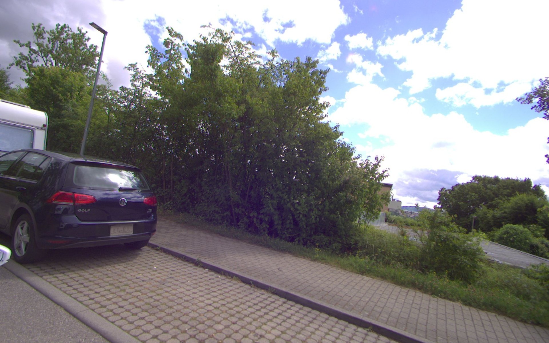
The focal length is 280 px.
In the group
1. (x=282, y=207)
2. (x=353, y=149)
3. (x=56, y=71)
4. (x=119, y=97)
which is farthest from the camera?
(x=56, y=71)

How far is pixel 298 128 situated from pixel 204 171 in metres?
3.34

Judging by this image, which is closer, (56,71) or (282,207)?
(282,207)

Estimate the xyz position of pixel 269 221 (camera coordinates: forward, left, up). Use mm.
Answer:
(7624, 172, -1097)

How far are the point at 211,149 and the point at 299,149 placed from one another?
9.06 feet

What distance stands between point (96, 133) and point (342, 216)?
10451mm

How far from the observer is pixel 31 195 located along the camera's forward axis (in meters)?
3.61

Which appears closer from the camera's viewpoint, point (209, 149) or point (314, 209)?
point (314, 209)

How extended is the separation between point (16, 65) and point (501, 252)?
53.5 metres

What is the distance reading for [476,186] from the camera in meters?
44.8

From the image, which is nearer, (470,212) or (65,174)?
(65,174)

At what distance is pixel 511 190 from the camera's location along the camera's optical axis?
4089cm

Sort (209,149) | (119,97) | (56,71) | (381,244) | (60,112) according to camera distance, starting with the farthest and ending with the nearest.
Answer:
(60,112), (56,71), (119,97), (209,149), (381,244)

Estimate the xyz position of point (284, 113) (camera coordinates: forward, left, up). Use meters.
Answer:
(7.21, -0.22, 1.63)

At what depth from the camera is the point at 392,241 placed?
7026 mm

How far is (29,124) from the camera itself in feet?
24.0

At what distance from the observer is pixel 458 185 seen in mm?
50238

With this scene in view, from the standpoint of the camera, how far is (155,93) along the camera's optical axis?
9.69 metres

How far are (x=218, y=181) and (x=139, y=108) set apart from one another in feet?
14.0

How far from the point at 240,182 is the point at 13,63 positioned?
4612 centimetres

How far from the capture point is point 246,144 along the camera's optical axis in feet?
27.8

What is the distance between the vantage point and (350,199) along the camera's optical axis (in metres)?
6.65

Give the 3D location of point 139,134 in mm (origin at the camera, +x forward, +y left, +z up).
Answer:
(9893, 4762, 1503)
